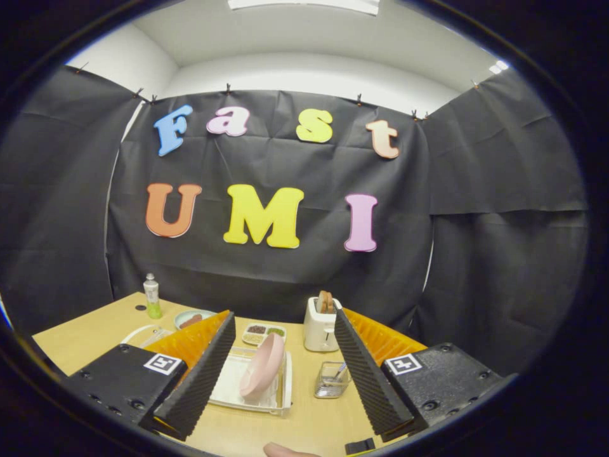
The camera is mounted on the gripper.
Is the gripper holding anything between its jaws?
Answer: No, it looks open and empty
Tell me the distance between the camera and the point at (155, 220). Use centimetres. No need to be exact.
Answer: 81
Camera-wise, the point at (148, 169) or the green bottle at (151, 297), which is closer?
Answer: green bottle at (151, 297)
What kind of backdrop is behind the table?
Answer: Black cloth with big colourful letters on it hangs behind the table.
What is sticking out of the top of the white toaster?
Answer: Brown slices that look like bread
Which of the white toaster at (320, 324) and the point at (457, 204) is at the front, depth-wise?
Answer: white toaster at (320, 324)
